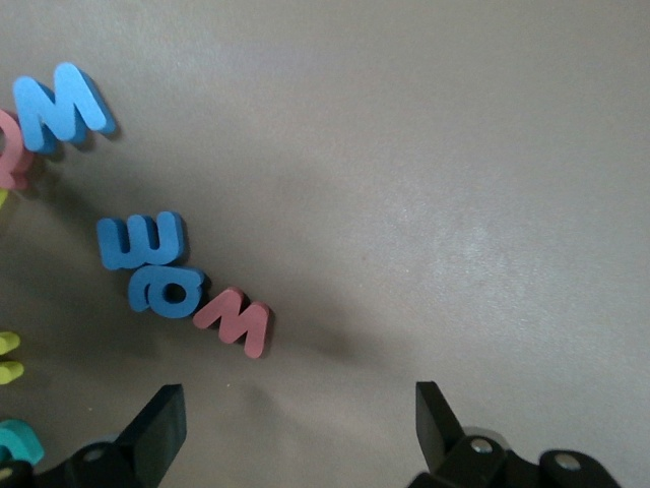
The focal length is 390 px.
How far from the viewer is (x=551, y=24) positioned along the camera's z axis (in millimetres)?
181

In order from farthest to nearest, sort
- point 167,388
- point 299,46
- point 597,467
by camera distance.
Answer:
point 299,46
point 167,388
point 597,467

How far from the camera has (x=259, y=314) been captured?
0.600ft

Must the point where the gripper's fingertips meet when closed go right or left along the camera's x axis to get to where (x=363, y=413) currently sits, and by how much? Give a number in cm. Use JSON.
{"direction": "right", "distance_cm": 2.9}

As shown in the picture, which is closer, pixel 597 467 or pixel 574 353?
pixel 597 467

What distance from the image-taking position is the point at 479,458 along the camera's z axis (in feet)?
0.326

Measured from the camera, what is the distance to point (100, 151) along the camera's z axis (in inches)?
7.19

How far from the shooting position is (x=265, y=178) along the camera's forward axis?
0.185 meters

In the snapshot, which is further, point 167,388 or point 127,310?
point 127,310

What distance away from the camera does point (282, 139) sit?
0.183 m

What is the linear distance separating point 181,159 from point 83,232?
0.059m

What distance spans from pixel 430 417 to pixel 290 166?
12.0cm

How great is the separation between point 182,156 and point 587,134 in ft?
0.630

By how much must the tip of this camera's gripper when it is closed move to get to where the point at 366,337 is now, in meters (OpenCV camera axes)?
(0.030, -0.015, 0.028)

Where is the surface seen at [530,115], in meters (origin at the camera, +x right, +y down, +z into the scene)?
(0.096, -0.061, 0.184)

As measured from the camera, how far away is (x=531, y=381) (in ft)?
0.640

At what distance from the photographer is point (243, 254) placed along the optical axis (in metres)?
0.188

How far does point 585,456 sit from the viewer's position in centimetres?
9.6

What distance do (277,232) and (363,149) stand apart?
0.183 feet

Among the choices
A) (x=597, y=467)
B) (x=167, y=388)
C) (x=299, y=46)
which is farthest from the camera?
(x=299, y=46)

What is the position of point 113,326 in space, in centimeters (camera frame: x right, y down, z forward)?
(-10.4, 3.9, 19.0)

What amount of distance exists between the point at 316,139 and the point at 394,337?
0.333ft

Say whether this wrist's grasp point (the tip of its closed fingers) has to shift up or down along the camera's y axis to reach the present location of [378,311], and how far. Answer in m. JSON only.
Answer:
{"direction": "up", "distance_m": 0.028}

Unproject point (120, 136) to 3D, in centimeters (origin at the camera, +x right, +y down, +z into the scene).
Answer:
(-9.7, -5.1, 18.2)

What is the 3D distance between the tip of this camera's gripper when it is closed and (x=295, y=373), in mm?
29

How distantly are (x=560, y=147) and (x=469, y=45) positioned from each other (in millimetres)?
65

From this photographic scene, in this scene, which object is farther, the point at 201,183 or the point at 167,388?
the point at 201,183
